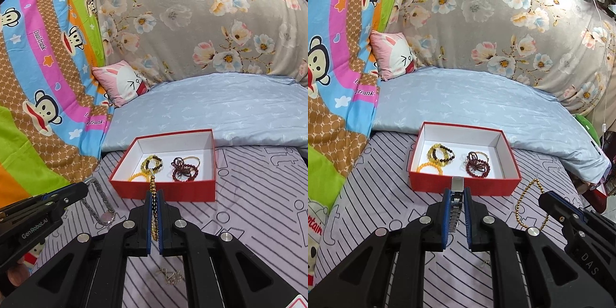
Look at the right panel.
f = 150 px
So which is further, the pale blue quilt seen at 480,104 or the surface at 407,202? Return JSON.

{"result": "pale blue quilt seen at 480,104"}

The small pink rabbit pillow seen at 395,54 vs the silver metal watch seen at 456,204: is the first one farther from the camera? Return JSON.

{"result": true}

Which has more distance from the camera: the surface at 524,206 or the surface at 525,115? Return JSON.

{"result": "surface at 525,115"}

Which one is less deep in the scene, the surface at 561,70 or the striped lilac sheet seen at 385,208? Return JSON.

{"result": "striped lilac sheet seen at 385,208"}

